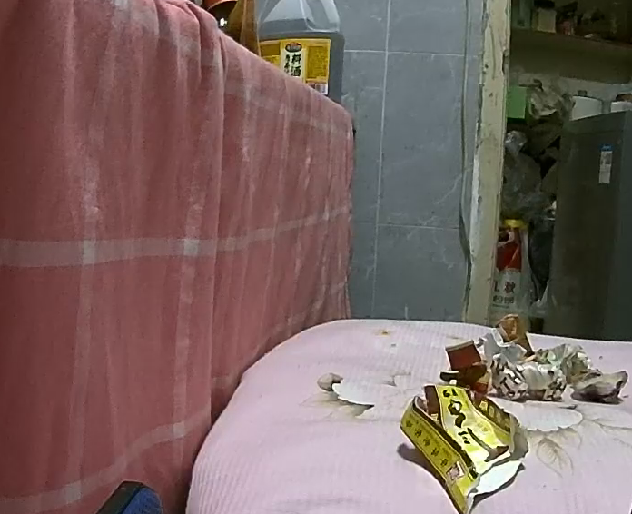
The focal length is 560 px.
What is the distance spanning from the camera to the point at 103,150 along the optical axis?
8.66 inches

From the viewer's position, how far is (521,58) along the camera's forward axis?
2021 millimetres

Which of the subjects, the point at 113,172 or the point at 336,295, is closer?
the point at 113,172

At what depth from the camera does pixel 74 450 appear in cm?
21.7

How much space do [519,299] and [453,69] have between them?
3.675 ft

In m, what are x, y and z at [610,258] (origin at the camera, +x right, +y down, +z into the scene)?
(0.703, -0.011, 1.210)

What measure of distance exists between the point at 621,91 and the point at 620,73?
7.8 cm

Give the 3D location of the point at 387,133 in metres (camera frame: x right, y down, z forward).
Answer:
(0.115, -0.207, 0.913)

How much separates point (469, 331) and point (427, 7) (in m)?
0.609

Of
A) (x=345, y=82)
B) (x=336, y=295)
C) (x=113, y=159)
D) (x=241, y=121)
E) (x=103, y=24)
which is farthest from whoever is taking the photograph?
(x=345, y=82)

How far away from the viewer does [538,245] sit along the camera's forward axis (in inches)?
71.28

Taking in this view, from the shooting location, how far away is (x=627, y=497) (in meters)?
0.223

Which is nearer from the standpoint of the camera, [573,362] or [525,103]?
[573,362]

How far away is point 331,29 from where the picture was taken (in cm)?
85.6

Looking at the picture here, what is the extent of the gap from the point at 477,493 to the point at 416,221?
71.0 centimetres

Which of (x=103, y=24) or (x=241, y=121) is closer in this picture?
(x=103, y=24)

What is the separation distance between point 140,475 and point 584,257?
1392 millimetres

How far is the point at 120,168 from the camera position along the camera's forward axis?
235mm

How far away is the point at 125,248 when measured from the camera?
247mm

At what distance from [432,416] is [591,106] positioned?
6.822ft

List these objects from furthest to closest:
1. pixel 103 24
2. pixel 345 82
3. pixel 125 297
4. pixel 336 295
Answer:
pixel 345 82 → pixel 336 295 → pixel 125 297 → pixel 103 24

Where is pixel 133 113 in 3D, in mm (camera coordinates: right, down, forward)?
(-83, -66, 239)

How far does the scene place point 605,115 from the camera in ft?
4.112
